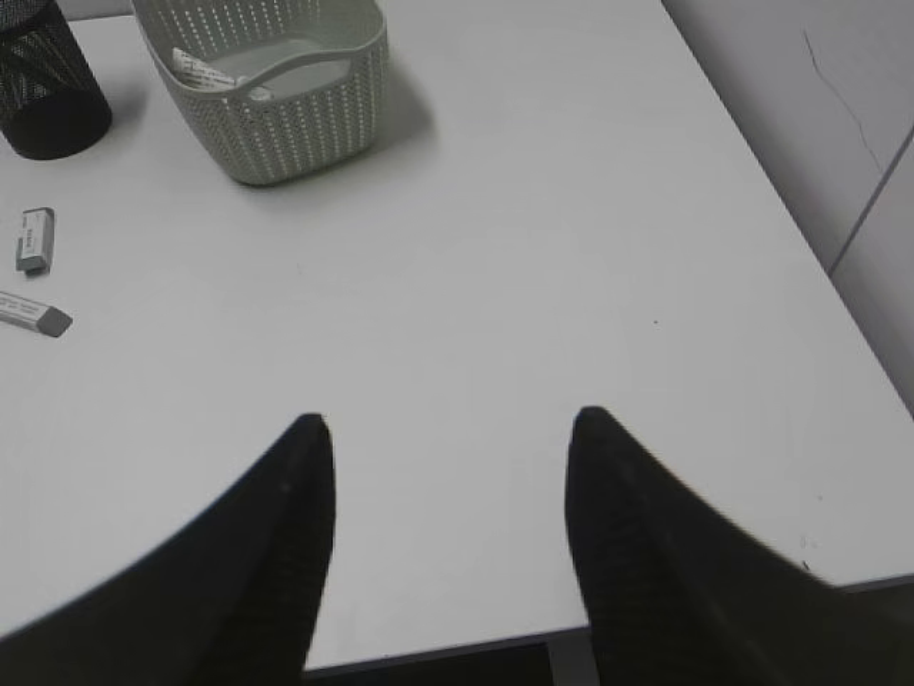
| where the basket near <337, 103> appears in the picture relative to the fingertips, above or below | above |
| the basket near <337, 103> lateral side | left |
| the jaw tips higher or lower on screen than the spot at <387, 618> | higher |
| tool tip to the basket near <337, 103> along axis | 381 mm |
